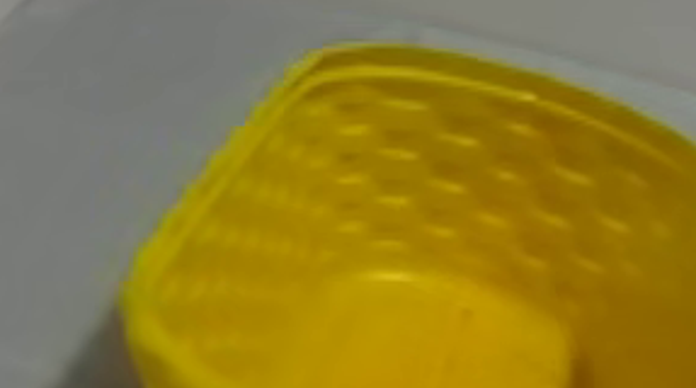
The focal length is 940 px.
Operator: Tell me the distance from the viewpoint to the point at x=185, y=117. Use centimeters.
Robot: approx. 54.7 centimeters
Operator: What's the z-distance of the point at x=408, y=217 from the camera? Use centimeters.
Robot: approx. 43.8 centimeters
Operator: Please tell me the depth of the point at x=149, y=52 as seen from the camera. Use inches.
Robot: approx. 23.9 inches
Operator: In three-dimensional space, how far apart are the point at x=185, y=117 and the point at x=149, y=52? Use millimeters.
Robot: approx. 86 millimeters
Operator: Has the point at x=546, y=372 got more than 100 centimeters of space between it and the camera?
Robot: nope
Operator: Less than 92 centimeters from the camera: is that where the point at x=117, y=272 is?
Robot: yep
